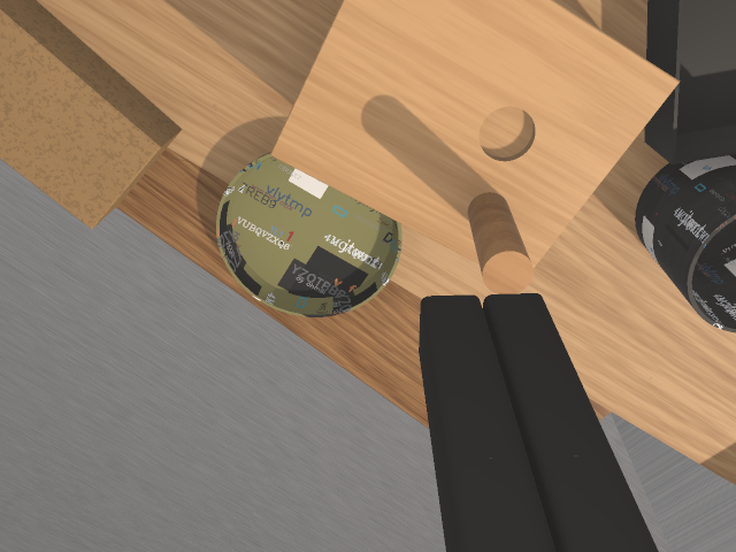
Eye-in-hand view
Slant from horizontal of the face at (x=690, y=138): 89 deg
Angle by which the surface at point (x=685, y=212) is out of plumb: 0 deg
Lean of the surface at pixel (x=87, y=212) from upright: 90 deg
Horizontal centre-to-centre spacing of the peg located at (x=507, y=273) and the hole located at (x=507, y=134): 34 mm
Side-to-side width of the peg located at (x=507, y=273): 18 mm
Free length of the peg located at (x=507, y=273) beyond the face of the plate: 56 mm
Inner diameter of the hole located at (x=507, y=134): 23 mm
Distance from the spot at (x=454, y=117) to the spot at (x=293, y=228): 141 mm
